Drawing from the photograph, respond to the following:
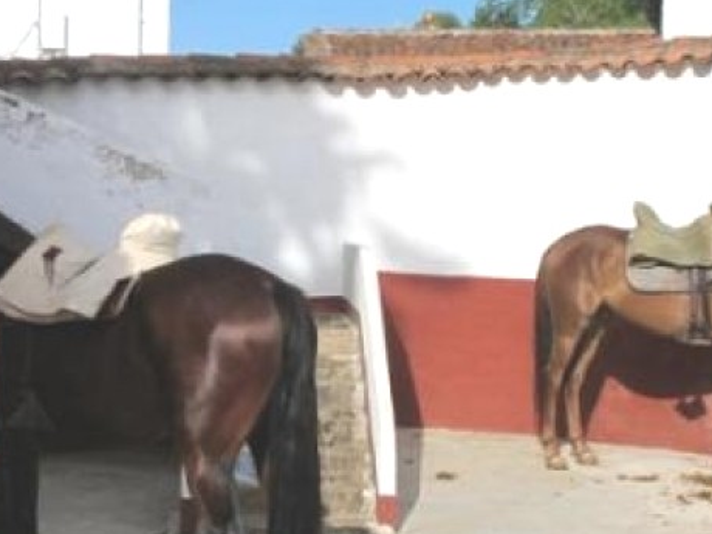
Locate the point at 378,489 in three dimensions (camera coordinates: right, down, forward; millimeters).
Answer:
(119, 1183, 7535)

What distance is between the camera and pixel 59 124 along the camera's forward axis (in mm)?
9341

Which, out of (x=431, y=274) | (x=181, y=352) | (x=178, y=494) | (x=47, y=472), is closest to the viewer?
(x=181, y=352)

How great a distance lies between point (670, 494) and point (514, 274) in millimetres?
2565

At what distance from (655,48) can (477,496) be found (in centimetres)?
361

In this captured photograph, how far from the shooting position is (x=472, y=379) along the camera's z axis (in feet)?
35.0

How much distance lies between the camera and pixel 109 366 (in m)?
5.59

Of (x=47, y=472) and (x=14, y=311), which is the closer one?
(x=14, y=311)

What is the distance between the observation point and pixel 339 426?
807 cm

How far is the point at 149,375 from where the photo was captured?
5.54 m

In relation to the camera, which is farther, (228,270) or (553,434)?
(553,434)

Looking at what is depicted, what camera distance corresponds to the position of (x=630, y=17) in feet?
138

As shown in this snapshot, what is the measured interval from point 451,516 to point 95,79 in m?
4.95

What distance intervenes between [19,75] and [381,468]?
5.09 m

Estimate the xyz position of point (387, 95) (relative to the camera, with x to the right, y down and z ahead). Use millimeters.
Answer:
(246, -1332, 10994)

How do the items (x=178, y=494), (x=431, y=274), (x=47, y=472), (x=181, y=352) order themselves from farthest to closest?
1. (x=431, y=274)
2. (x=47, y=472)
3. (x=178, y=494)
4. (x=181, y=352)

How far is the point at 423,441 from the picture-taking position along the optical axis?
10.3m

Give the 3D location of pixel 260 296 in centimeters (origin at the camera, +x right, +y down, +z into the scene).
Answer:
(-37, 11, 548)

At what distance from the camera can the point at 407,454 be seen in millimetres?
9839

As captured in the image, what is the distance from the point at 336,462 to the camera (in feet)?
25.5

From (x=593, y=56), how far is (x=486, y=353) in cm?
233

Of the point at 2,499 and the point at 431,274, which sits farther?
the point at 431,274

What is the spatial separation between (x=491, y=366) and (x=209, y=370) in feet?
18.0
